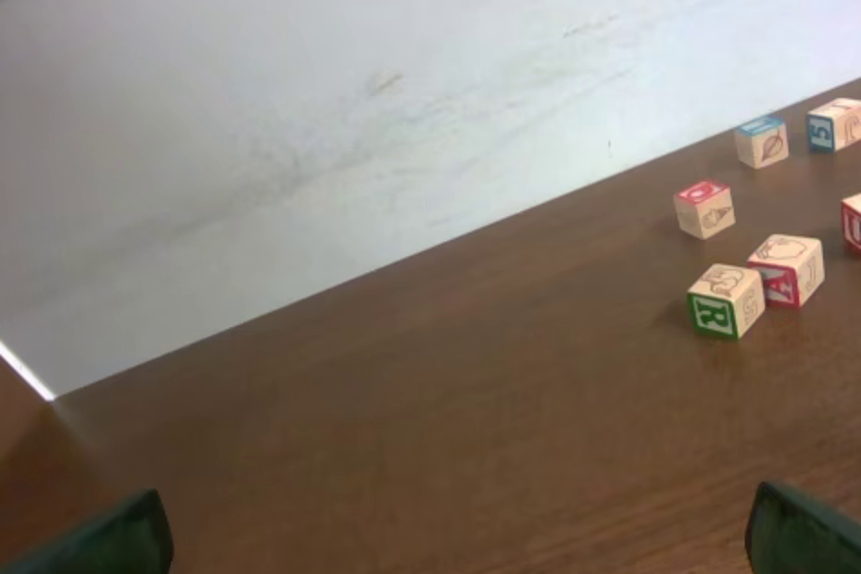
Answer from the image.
width across the pale wooden cube near [785, 260]:
3.9 centimeters
the pale wooden cube near [785, 260] range from camera:
34.0 centimeters
